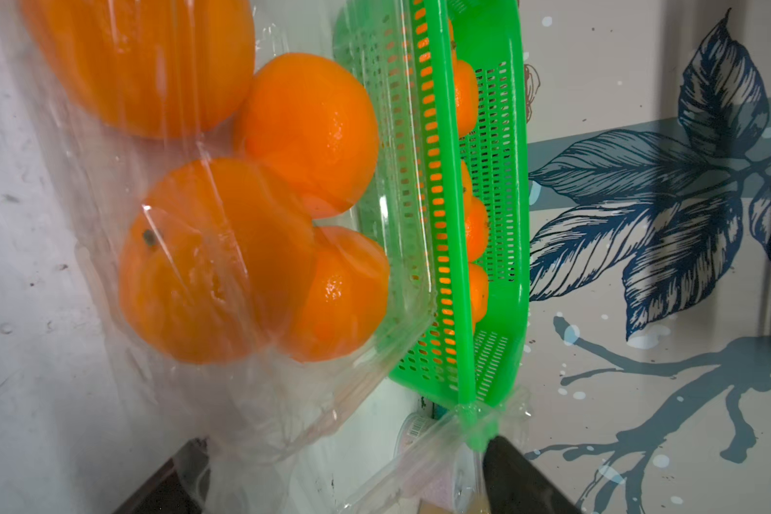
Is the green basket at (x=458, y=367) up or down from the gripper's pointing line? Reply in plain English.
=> In the gripper's frame, the vertical direction toward the green basket at (x=458, y=367) is down.
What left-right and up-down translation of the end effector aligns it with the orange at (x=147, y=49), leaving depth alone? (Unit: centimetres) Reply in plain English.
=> Aligning the claw with the orange at (x=147, y=49) in the tool frame takes 6.4 cm left and 9.9 cm up.
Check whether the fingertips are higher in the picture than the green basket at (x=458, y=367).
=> No.
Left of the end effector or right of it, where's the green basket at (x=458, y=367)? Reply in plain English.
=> To grasp the green basket at (x=458, y=367), the jaws have to slide right.
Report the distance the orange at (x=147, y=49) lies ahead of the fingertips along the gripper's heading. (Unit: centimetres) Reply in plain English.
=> Along the tool axis, the orange at (x=147, y=49) sits beyond the tool tip by 5.6 cm.
